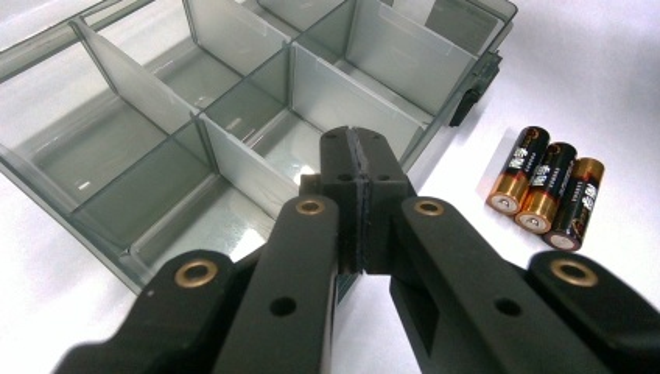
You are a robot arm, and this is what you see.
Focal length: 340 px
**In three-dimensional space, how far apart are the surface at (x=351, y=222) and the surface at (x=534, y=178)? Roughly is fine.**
approx. 12cm

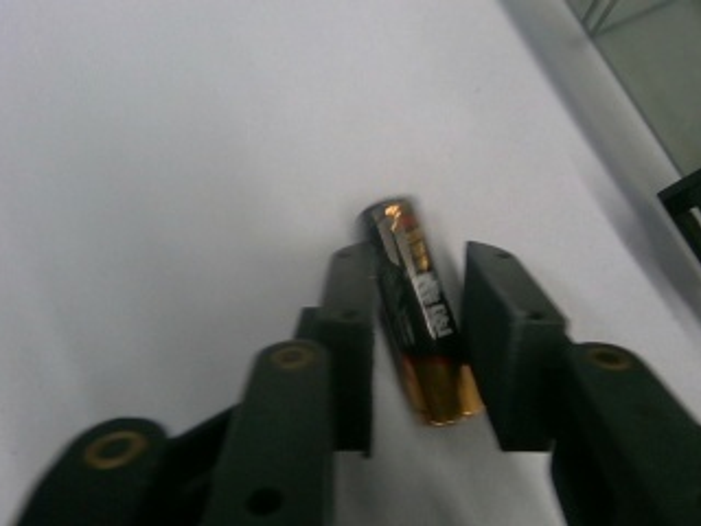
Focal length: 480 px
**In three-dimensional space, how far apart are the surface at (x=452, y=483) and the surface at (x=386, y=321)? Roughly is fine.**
approx. 4cm

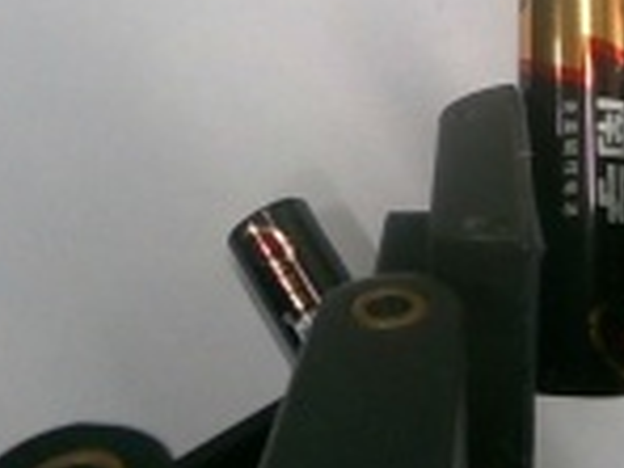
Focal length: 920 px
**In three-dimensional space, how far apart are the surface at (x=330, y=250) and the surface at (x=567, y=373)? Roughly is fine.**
approx. 6cm

